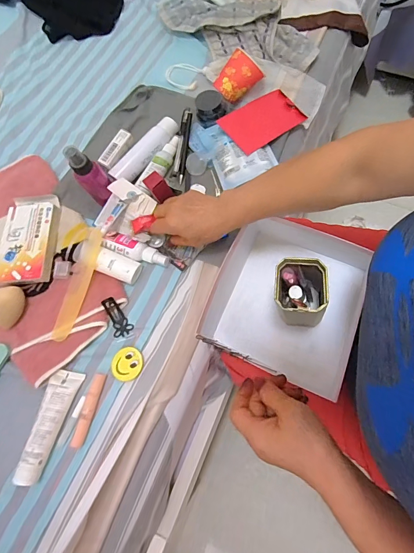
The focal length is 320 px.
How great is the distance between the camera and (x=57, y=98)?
2.139 ft

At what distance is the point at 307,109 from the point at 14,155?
1.834 ft

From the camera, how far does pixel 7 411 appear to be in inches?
21.51

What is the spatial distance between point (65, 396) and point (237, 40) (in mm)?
711

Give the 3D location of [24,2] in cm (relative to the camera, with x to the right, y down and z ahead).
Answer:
(-44.5, -67.7, 74.6)

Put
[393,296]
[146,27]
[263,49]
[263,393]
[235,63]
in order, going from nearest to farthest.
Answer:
1. [393,296]
2. [263,393]
3. [235,63]
4. [263,49]
5. [146,27]

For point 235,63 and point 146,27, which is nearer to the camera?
point 235,63

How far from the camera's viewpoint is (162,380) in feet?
1.71

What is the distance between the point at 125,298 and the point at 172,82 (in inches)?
16.81

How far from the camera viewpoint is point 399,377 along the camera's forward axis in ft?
0.86

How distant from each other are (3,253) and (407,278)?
55.0 cm

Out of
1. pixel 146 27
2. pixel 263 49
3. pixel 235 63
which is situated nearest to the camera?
pixel 235 63

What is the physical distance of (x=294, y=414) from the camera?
1.173ft

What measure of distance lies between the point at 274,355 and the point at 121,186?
35.7 cm

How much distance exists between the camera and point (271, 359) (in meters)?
0.52

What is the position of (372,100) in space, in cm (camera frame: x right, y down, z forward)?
(62.2, -65.3, 101.9)

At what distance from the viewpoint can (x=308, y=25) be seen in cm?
57.7

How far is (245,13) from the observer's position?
1.895 feet

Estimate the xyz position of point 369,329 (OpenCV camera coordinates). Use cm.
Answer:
(15.6, 4.7, 30.4)

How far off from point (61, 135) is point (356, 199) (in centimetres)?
56.4

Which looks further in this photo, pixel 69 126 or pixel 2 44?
pixel 2 44

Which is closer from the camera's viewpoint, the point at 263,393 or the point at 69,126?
the point at 263,393

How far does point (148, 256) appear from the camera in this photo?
0.53m
